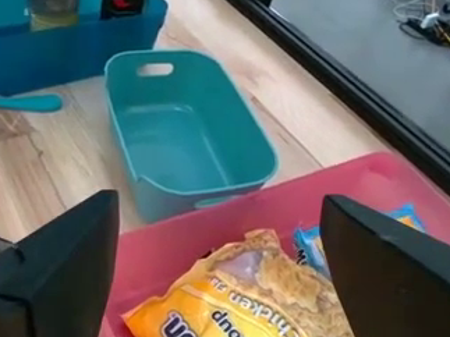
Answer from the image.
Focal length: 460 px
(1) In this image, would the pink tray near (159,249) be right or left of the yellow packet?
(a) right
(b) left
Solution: b
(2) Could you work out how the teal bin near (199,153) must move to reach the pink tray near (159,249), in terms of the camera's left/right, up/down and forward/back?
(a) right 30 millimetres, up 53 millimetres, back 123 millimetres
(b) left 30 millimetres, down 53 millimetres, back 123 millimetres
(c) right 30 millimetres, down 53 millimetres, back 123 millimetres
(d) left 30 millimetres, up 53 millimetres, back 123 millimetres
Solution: b
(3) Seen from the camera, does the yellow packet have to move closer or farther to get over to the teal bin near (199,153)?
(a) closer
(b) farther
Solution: b
